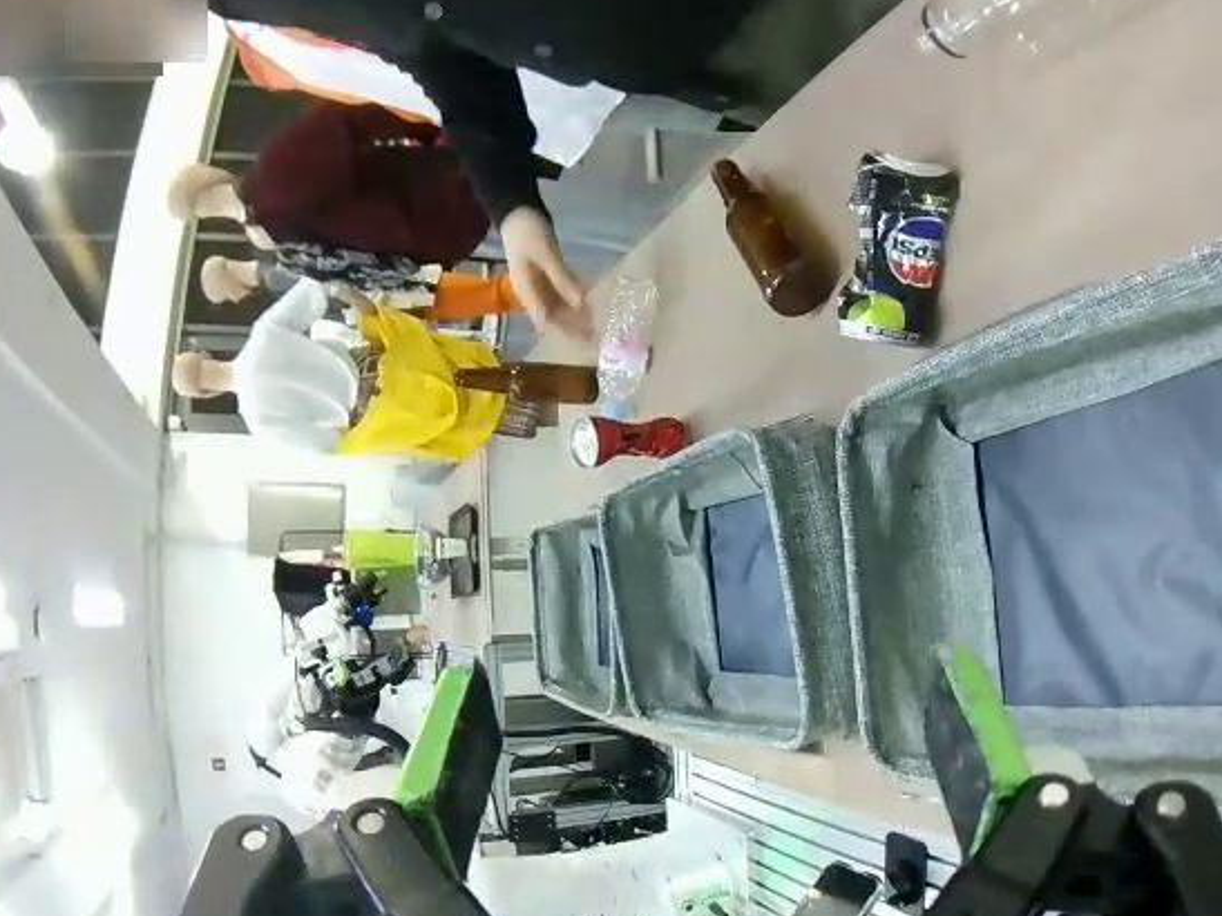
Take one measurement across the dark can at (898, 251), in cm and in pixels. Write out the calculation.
True span: about 5.7 cm
Endpoints: (859, 244), (943, 259)
Span in the image = sqrt((943 - 859)^2 + (259 - 244)^2) = 85 px
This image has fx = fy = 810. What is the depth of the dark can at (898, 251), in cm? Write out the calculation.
Depth = focal length * true span / span in the image = 810 * 5.7 / 85 = 54.3 cm
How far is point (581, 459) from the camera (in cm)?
80.1
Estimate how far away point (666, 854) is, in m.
0.998
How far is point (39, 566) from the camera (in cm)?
285.8
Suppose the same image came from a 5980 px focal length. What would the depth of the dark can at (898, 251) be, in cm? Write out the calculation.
Depth = focal length * true span / span in the image = 5980 * 5.7 / 85 = 401.0 cm
